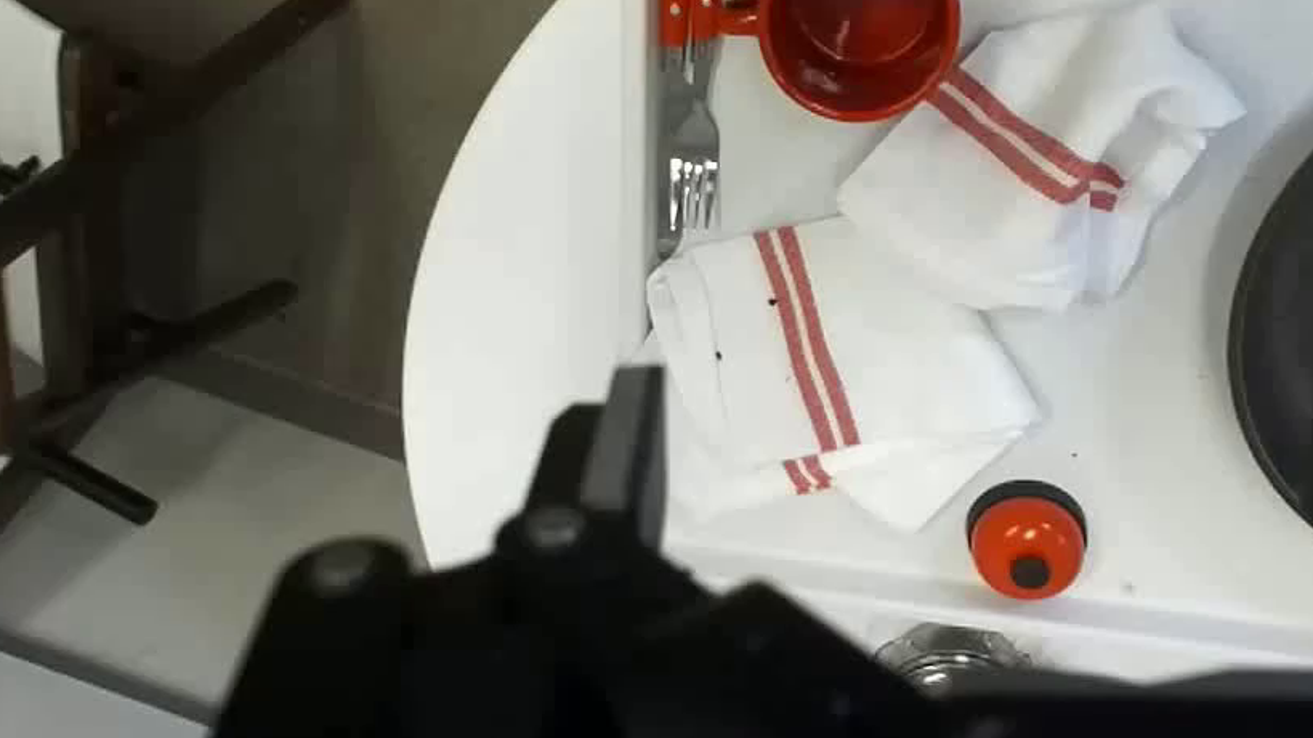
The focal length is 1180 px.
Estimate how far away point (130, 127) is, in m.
1.126
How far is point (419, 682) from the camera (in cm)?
10.0
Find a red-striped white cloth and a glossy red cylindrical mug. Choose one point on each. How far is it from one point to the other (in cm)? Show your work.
Red-striped white cloth: pixel (1012, 186), depth ≈ 57.1 cm
Glossy red cylindrical mug: pixel (848, 15), depth ≈ 58.8 cm
Difference in the image plane ≈ 11.7 cm
Depth difference = 58.8 - 57.1 = 1.7 cm
Straight-line distance = sqrt(difference in the image plane^2 + depth difference^2) = sqrt(11.7^2 + 1.7^2) = 11.8 cm
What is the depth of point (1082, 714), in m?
0.095
